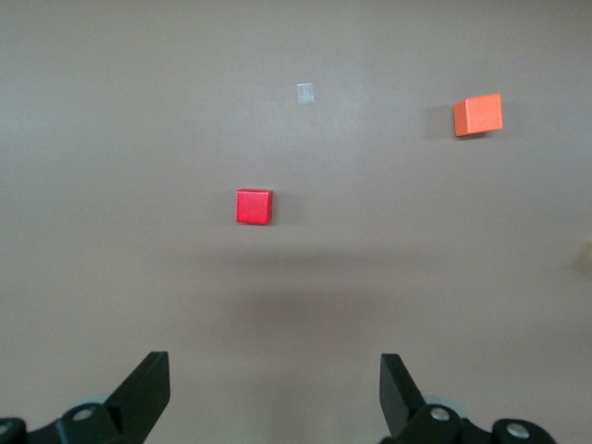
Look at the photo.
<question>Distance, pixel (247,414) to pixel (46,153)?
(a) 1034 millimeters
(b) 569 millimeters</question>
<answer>b</answer>
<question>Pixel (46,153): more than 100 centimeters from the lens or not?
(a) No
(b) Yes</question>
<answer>a</answer>
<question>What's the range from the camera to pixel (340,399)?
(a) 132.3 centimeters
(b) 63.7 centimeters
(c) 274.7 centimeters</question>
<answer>b</answer>
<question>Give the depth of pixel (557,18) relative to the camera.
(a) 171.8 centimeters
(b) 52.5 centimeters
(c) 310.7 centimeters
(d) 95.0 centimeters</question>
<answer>b</answer>
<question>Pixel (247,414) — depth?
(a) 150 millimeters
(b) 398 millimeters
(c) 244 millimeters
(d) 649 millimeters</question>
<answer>d</answer>
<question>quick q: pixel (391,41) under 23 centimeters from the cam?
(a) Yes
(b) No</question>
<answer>b</answer>
